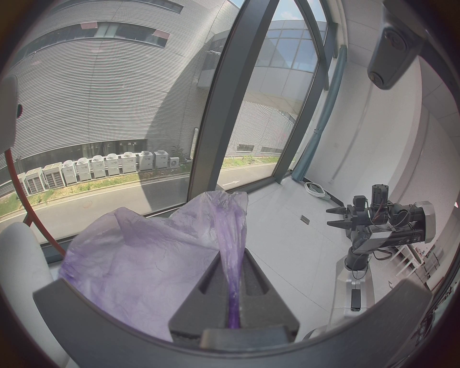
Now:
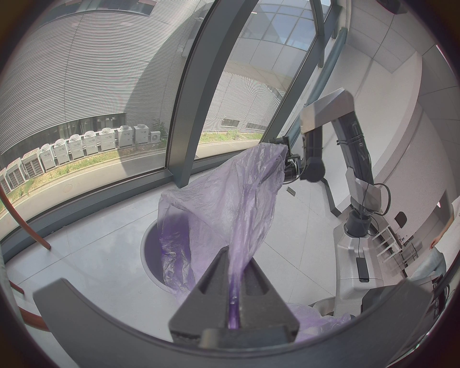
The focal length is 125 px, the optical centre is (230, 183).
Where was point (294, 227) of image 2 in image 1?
[306, 256]
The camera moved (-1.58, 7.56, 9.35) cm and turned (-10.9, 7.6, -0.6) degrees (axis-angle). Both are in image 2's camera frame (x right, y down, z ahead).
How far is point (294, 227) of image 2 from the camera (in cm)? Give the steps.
Match in image 1: (306, 256)
Lens distortion: too large to triangulate
Depth by eye ≈ 86.6 cm
